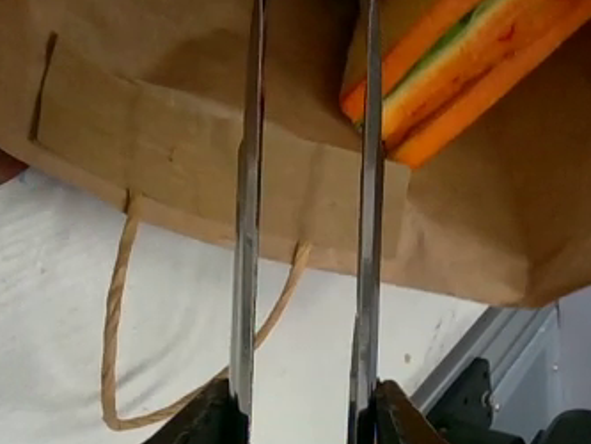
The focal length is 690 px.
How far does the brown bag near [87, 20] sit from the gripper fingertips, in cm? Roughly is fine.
17 centimetres
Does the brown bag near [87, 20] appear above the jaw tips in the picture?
yes
